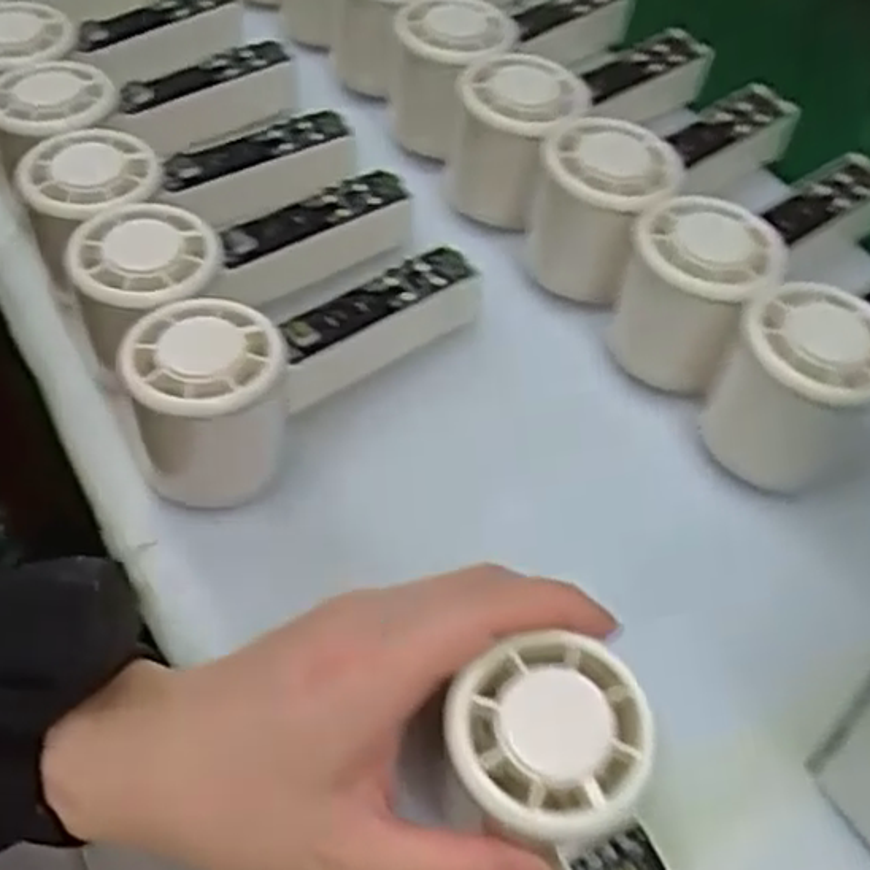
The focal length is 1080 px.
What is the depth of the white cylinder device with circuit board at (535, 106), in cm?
50.0
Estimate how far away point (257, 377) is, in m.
0.39
